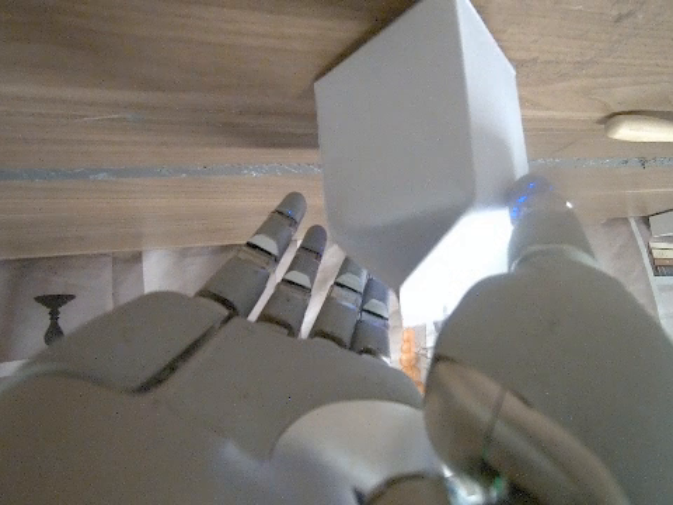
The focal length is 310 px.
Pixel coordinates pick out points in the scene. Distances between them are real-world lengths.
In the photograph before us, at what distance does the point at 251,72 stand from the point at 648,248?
82.5 cm

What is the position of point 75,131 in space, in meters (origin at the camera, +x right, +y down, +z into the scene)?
(-0.147, -0.063, 0.195)

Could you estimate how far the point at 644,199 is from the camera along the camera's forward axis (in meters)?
0.473

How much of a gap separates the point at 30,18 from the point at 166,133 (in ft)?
0.249

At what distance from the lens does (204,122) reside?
0.196 m

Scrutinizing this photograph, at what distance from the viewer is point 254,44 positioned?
145 mm

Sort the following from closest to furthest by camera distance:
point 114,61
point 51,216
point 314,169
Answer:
point 114,61
point 314,169
point 51,216

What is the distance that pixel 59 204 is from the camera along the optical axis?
0.951 feet

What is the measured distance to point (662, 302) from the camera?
57.7 centimetres

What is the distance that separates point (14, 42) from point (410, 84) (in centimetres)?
15.6

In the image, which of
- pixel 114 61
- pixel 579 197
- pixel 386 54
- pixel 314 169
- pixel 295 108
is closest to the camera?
pixel 386 54

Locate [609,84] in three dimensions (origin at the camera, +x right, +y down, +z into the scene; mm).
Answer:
(171, -97, 186)

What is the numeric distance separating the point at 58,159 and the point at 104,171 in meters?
0.025

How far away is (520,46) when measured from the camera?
0.154m

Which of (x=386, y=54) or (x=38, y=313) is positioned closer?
(x=386, y=54)

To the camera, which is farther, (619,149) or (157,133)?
(619,149)

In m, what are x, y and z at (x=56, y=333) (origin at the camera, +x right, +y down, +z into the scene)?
(-0.372, 0.101, 0.454)

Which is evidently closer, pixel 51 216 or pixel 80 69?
pixel 80 69

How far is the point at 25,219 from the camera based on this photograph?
12.50 inches

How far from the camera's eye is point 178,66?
15.4cm

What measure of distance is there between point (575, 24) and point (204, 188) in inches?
10.77

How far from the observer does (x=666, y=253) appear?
60.2 centimetres

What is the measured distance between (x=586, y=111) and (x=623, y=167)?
17.9 cm
